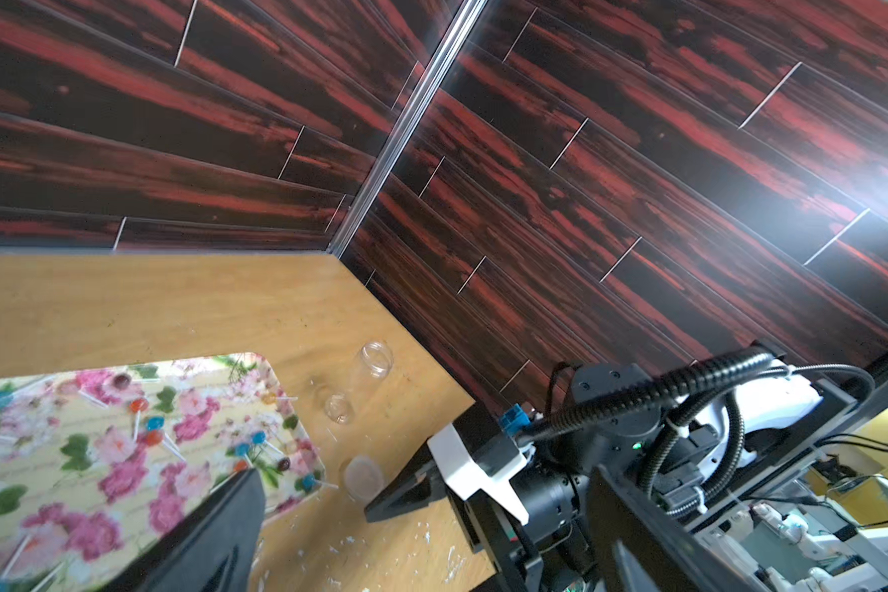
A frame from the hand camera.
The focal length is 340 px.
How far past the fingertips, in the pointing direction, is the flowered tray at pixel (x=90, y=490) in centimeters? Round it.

12 cm.

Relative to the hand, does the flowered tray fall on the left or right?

Left.

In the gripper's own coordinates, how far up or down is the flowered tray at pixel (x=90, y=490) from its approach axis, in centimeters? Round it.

Down: 18 cm.

